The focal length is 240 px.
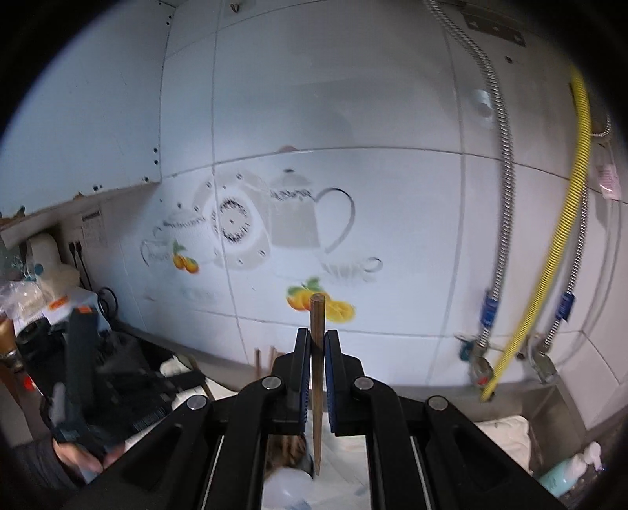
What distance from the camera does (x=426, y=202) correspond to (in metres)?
0.26

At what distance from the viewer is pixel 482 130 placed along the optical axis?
0.20 metres

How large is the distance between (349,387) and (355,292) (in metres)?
0.24

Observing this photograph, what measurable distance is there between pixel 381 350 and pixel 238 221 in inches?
11.17

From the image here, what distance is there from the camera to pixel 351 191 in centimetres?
27.4

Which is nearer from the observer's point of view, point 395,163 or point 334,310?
point 395,163

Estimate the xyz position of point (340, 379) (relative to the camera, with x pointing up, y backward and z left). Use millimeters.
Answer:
(-40, -83, -9)

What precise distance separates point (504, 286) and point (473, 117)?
225mm

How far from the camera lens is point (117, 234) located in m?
0.42

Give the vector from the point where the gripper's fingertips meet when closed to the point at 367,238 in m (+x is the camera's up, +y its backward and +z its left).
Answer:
(0.077, -0.161, -0.063)

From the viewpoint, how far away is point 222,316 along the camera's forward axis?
0.40 metres

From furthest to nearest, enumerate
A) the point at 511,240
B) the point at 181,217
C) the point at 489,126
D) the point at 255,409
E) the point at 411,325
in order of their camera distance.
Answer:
the point at 181,217, the point at 411,325, the point at 511,240, the point at 489,126, the point at 255,409

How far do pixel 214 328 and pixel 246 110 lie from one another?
376 mm

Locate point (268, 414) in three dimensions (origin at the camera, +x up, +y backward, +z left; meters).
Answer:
(-0.046, -0.067, 0.015)

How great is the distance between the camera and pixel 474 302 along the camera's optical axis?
27.8 centimetres

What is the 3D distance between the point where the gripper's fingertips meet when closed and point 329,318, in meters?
0.22

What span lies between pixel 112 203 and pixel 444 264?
2.158ft

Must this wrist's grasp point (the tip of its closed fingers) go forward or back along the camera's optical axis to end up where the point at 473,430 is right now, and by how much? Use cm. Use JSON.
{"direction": "back", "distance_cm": 8.1}

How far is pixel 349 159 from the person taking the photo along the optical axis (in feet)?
0.85

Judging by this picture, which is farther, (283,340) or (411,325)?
(283,340)

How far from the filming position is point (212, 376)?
1.453 ft

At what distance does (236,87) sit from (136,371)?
1.266 ft

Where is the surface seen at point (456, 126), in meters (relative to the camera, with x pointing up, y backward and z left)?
(0.170, -0.210, -0.166)

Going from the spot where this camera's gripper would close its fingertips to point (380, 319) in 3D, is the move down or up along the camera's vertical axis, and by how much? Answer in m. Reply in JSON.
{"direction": "down", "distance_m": 0.031}

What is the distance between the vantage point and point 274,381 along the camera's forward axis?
0.08m

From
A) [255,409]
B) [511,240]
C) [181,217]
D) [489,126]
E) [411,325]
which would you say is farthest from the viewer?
[181,217]
